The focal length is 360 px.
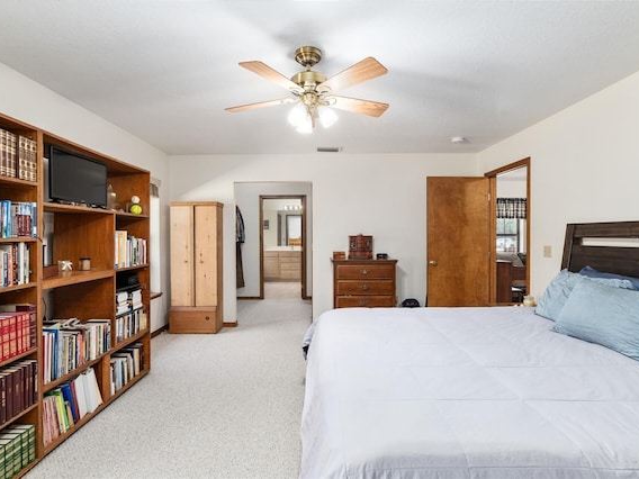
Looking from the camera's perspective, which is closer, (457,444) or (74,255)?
(457,444)

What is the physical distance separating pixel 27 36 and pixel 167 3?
909 mm

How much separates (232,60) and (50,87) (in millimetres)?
1487

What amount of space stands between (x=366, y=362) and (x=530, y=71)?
2152mm

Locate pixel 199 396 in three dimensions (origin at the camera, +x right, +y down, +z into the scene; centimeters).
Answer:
(-92, 121, 272)

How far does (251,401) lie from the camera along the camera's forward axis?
8.63ft

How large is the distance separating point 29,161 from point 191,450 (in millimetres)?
1843

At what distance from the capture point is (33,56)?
211 centimetres

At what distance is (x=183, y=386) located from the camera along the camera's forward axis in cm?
291

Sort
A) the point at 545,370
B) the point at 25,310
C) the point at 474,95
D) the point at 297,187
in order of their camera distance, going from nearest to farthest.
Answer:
the point at 545,370 < the point at 25,310 < the point at 474,95 < the point at 297,187

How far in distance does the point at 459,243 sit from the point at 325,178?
6.32 ft

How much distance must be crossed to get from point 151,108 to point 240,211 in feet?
12.6

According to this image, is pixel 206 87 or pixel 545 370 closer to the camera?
pixel 545 370

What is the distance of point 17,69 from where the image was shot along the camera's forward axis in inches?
89.0

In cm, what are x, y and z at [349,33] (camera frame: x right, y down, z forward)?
(15, -108, 187)

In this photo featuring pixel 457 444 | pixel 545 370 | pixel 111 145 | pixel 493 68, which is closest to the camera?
pixel 457 444

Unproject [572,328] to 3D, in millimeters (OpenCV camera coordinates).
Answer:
(1421, 504, 2041)

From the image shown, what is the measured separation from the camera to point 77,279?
7.28 feet

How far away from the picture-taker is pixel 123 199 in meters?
3.11

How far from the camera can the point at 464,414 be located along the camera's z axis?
118cm

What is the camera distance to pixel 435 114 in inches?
126

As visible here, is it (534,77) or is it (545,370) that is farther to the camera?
(534,77)

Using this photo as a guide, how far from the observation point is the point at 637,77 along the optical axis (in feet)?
7.93
